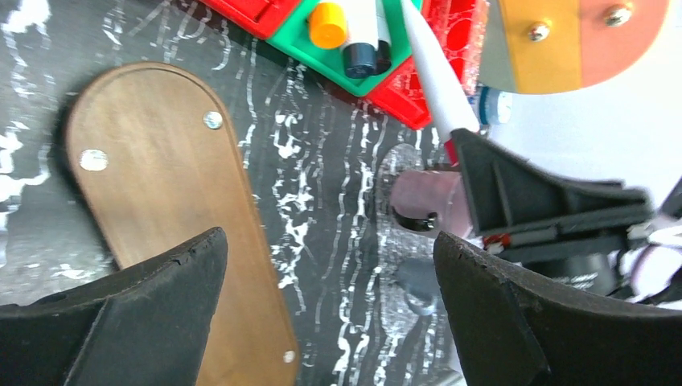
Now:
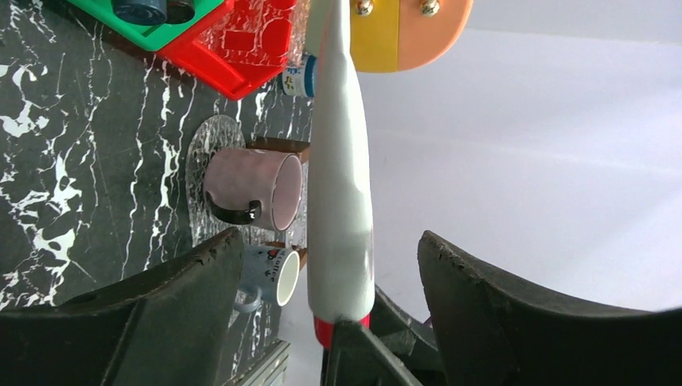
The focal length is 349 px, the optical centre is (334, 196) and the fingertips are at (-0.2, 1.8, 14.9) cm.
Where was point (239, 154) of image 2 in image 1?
[419, 175]
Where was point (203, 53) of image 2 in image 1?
[394, 94]
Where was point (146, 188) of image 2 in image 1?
[349, 199]
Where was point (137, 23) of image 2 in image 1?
[356, 78]
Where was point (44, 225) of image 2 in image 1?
[293, 217]
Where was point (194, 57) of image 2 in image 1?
[387, 97]
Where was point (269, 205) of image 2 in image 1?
[446, 217]
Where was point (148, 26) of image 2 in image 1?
[361, 79]
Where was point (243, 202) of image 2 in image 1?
[422, 213]
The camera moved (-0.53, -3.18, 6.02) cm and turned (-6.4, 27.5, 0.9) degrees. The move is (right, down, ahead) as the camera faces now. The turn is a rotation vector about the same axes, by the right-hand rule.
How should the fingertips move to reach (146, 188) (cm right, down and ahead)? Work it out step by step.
Match in image 1: (349, 199)
Lens distortion: small
Corrected for the turn = (349, 199) rotated by (6.4, -27.5, -0.9) degrees = (170, 159)
Parallax in y = 159 - 188 = -29 px
Pixels from centre = 159 - 196 = -37 px
Depth = (focal length * move down - pixels from centre * move ahead) / parallax = (349 * (-3.18) - (-37) * 6.02) / (-29) = (-1109.82 - (-222.74)) / (-29) = -887.08 / (-29) = 30.6 cm
Right of the camera = (x - centre x) * depth / focal length = (146 - 334) * 30.6 / 349 = -16.5 cm
Down from the camera = (y - centre y) * depth / focal length = (188 - 196) * 30.6 / 349 = -0.7 cm
From the fingertips = (right, down, depth) - fingertips = (-16.5, -0.7, 30.6) - (-0.2, 1.8, 14.9) = (-16.3, -2.5, 15.7) cm
Between the fingers? no
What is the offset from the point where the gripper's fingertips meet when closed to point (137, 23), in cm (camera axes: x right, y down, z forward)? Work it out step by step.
Match in image 1: (356, 78)
Lens distortion: small, but the shift is too small to rely on once the turn is undone
Depth by eye ≈ 19.4 cm
Right of the camera ≈ -11.1 cm
Down from the camera ≈ -9.8 cm
From the fingertips = (right, down, depth) - fingertips = (-11.1, -9.8, 19.4) - (-0.2, 1.8, 14.9) = (-10.9, -11.6, 4.5) cm
Between the fingers? no
